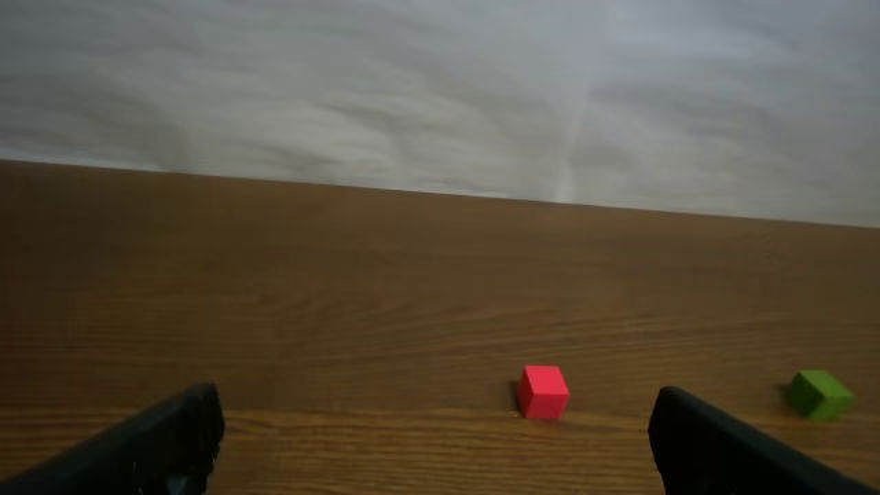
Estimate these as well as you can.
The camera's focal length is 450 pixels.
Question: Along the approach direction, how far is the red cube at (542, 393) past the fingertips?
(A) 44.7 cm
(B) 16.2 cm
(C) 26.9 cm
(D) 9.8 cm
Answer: (B) 16.2 cm

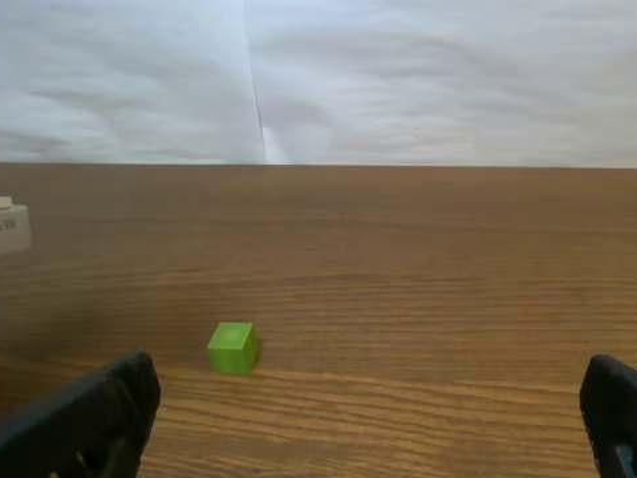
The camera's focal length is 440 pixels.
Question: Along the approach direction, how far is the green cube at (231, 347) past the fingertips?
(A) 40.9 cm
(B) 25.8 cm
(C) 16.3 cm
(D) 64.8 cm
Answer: (C) 16.3 cm

